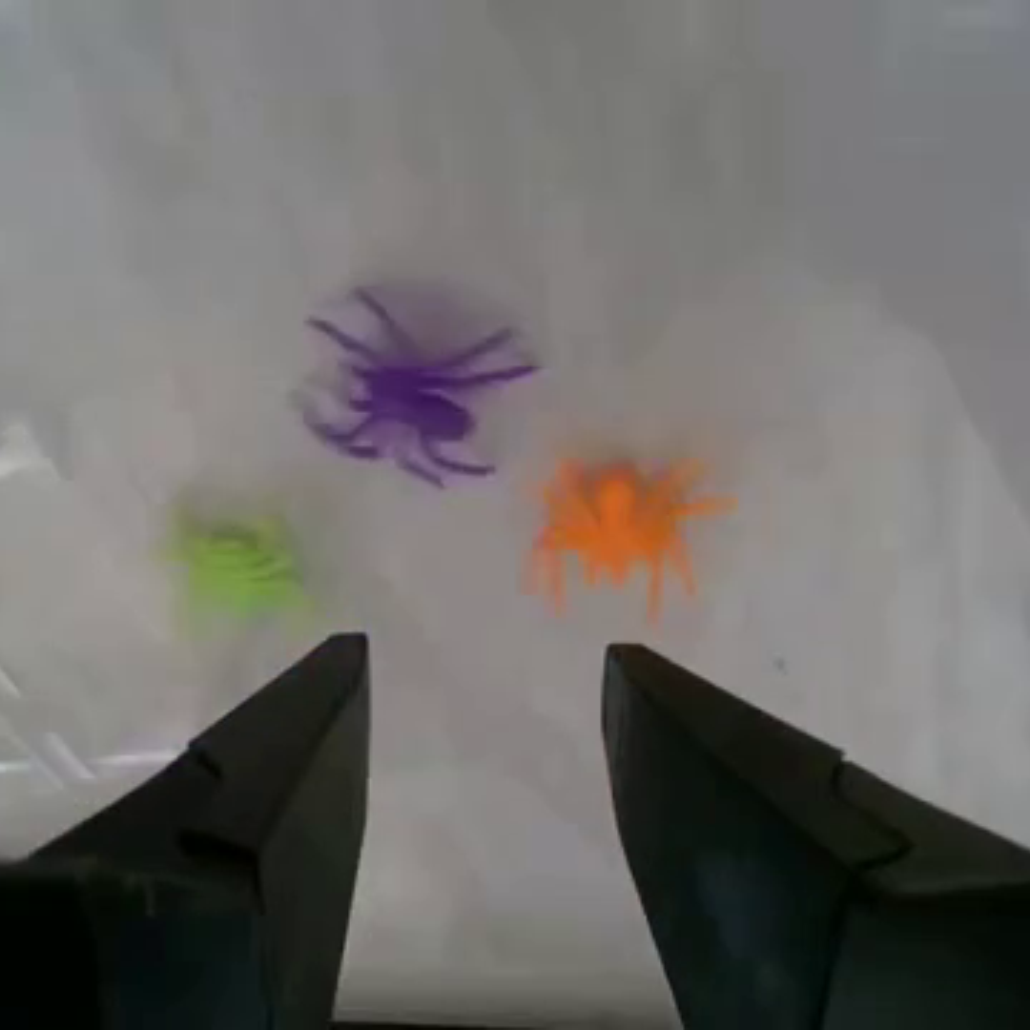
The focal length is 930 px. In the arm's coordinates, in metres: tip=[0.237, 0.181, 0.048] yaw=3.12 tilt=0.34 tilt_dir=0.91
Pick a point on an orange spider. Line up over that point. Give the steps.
Orange spider: pixel (616, 522)
Spot straight below the gripper: (545, 447)
Gap right in the picture: about 0.013 m
Gap up in the picture: about -0.015 m
Picture right, in the arm's axes = (cos(yaw), sin(yaw)) = (cos(3.12), sin(3.12)) = (-1.000, 0.022)
Picture up, in the arm's axes = (-sin(yaw), cos(yaw)) = (-0.022, -1.000)
Move = gap right * picture right + gap up * picture up = 0.013 * (-1.000, 0.022) + (-0.015) * (-0.022, -1.000) = (-0.013, 0.015) m
Target = tip + move = (0.237, 0.181) + (-0.013, 0.015) = (0.224, 0.196) m
Length of the move = sqrt((-0.013)^2 + 0.015^2) = 0.01985 m
Lined up before moving (within 0.02 m)? 0.01985 < 0.02, so yes
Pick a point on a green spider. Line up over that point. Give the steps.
Green spider: pixel (230, 559)
Spot straight below the gripper: (545, 447)
Gap right in the picture: about -0.057 m
Gap up in the picture: about -0.033 m
Picture right, in the arm's axes = (cos(yaw), sin(yaw)) = (cos(3.12), sin(3.12)) = (-1.000, 0.022)
Picture up, in the arm's axes = (-sin(yaw), cos(yaw)) = (-0.022, -1.000)
Move = gap right * picture right + gap up * picture up = -0.057 * (-1.000, 0.022) + (-0.033) * (-0.022, -1.000) = (0.058, 0.032) m
Target = tip + move = (0.237, 0.181) + (0.058, 0.032) = (0.295, 0.213) m
Length of the move = sqrt(0.058^2 + 0.032^2) = 0.066 m
Lined up before moving (within 0.02 m)? 0.066 >= 0.02, so no
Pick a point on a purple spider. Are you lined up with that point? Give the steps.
Purple spider: pixel (410, 384)
Spot straight below the gripper: (545, 447)
Gap right in the picture: about -0.022 m
Gap up in the picture: about 0.009 m
Picture right, in the arm's axes = (cos(yaw), sin(yaw)) = (cos(3.12), sin(3.12)) = (-1.000, 0.022)
Picture up, in the arm's axes = (-sin(yaw), cos(yaw)) = (-0.022, -1.000)
Move = gap right * picture right + gap up * picture up = -0.022 * (-1.000, 0.022) + 0.009 * (-0.022, -1.000) = (0.022, -0.009) m
Target = tip + move = (0.237, 0.181) + (0.022, -0.009) = (0.259, 0.172) m
Length of the move = sqrt(0.022^2 + (-0.009)^2) = 0.024 m
Lined up (within 0.02 m)? 0.024 >= 0.02, so no
